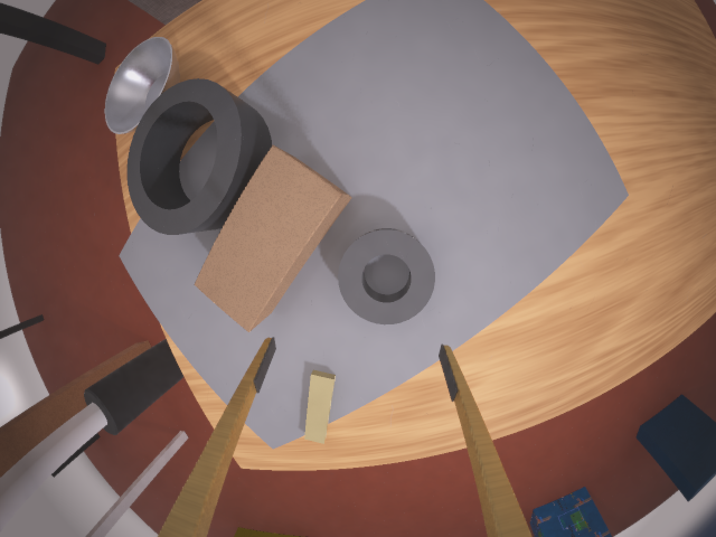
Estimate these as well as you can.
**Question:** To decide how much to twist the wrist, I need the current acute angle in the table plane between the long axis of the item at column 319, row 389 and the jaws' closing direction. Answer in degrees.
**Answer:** approximately 83°

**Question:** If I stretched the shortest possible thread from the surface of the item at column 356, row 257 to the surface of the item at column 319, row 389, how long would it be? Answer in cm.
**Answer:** approximately 6.3 cm

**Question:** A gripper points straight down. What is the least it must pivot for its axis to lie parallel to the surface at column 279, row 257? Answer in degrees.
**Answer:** approximately 90°

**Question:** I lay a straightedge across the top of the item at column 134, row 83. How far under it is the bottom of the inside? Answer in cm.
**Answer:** approximately 3.7 cm

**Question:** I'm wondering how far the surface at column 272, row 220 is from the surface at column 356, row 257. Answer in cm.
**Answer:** approximately 5.8 cm

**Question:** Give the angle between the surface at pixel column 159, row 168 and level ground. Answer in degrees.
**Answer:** approximately 90°

